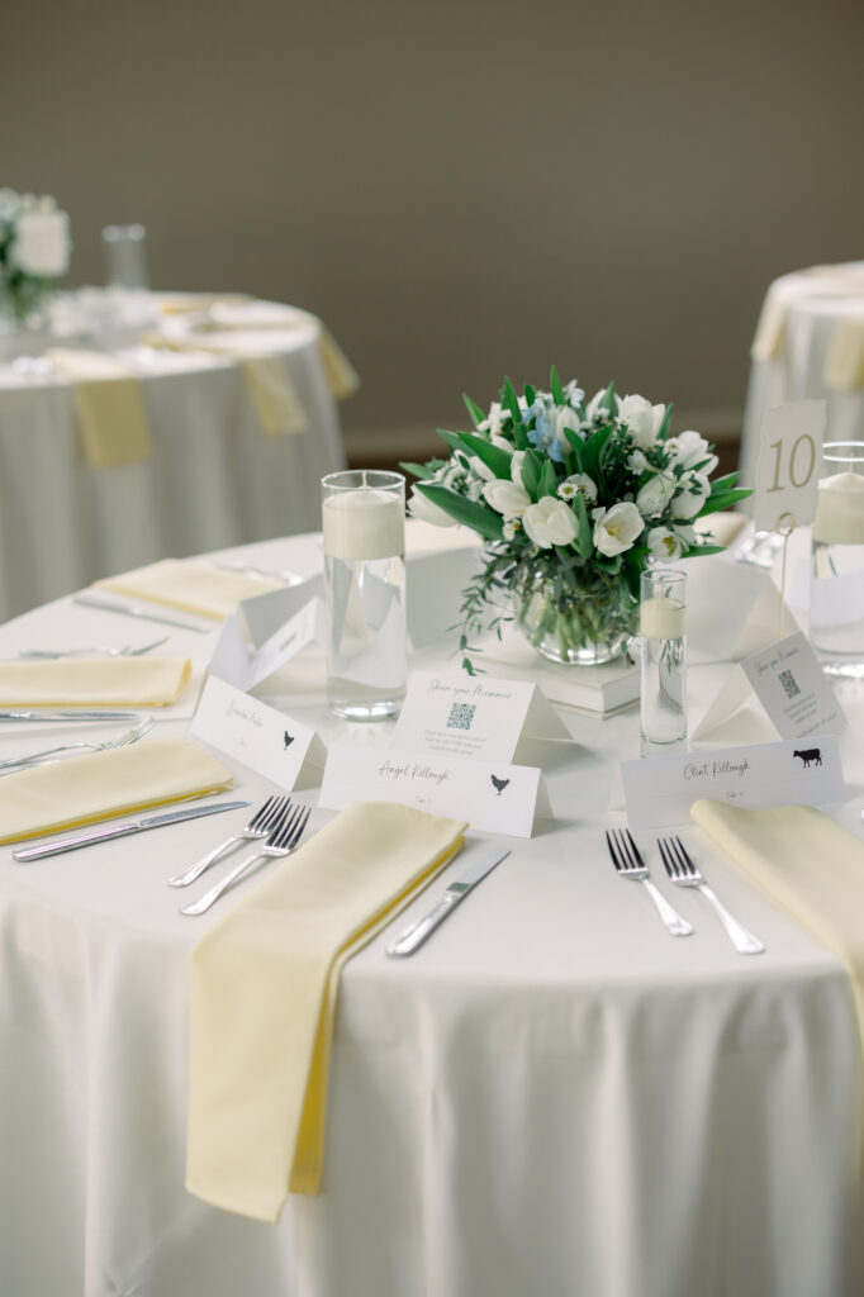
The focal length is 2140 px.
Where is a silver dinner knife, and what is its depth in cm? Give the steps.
Position in the image: (123, 830)
Edge pixels: (14, 856), (246, 802)
Span in pixels = sqrt((246 - 14)**2 + (856 - 802)**2) = 238 px
Real span ~ 21.3 cm
Distance = focal length * real span / span in pixels = 2140 * 21.3 / 238 = 191.5 cm
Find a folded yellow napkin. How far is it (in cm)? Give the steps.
Position in the image: (290, 1001)
Edge pixels: (205, 1198), (373, 802)
Span in pixels = sqrt((373 - 205)**2 + (1198 - 802)**2) = 430 px
Real span ~ 34.5 cm
Distance = focal length * real span / span in pixels = 2140 * 34.5 / 430 = 171.7 cm
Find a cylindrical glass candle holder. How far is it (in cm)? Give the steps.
Position in the image: (364, 593)
Edge pixels: (361, 469), (366, 720)
Span in pixels = sqrt((366 - 361)**2 + (720 - 469)**2) = 251 px
Real span ~ 25.3 cm
Distance = focal length * real span / span in pixels = 2140 * 25.3 / 251 = 215.7 cm
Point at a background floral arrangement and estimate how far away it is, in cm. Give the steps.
Position in the image: (571, 509)
Edge pixels: (413, 516), (735, 474)
Span in pixels = sqrt((735 - 413)**2 + (516 - 474)**2) = 325 px
Real span ~ 32.1 cm
Distance = focal length * real span / span in pixels = 2140 * 32.1 / 325 = 211.4 cm
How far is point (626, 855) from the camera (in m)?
1.83
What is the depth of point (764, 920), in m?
1.74
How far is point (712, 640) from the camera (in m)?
2.33
